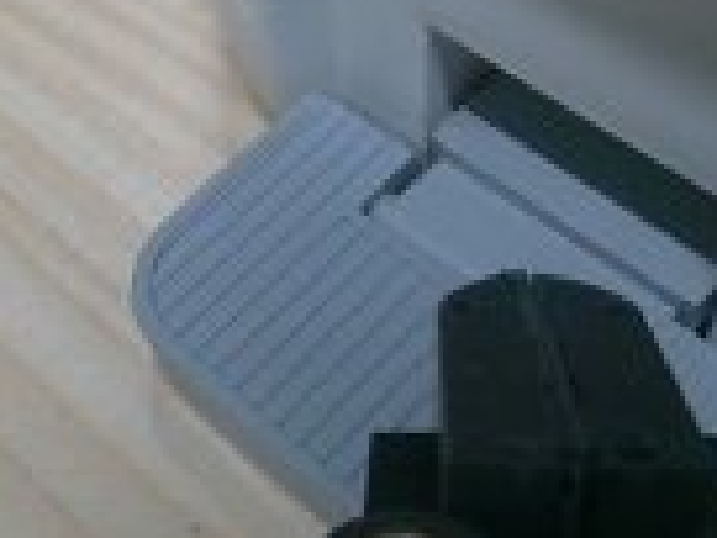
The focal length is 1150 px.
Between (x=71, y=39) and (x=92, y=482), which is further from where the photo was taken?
(x=71, y=39)

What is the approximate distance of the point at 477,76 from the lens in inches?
5.31

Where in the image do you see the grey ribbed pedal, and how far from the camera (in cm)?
(276, 287), 12.6 cm

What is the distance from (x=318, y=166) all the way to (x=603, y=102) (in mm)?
38

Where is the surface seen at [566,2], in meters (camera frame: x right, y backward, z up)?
(0.019, -0.104, 0.024)

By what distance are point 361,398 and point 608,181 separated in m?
0.038

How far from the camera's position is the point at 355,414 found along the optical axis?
118 mm

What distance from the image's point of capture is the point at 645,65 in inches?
4.02

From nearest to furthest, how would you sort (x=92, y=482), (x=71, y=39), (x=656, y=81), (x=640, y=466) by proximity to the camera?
(x=640, y=466), (x=656, y=81), (x=92, y=482), (x=71, y=39)

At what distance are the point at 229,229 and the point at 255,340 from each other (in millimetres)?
15

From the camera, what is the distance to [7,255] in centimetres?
14.5

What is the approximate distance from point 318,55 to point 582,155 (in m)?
0.033

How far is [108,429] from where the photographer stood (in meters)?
0.129

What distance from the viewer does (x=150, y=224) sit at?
0.485 ft

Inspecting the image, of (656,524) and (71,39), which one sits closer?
(656,524)

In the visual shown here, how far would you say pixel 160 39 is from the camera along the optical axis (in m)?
0.170

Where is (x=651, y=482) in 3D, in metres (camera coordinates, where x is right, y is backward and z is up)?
(0.017, -0.066, -0.013)

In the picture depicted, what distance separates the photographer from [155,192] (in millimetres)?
151
